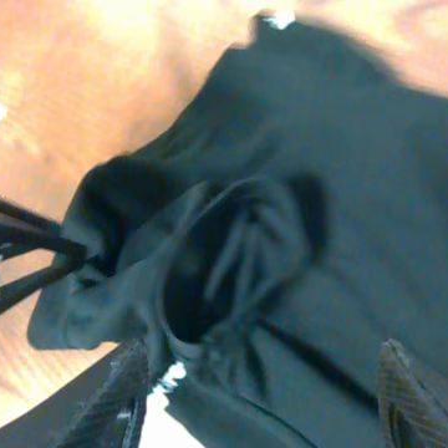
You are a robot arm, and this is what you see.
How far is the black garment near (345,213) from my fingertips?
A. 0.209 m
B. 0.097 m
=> A
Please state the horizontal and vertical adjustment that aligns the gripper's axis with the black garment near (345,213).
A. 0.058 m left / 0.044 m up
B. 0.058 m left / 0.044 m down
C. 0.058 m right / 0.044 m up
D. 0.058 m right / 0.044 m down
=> D
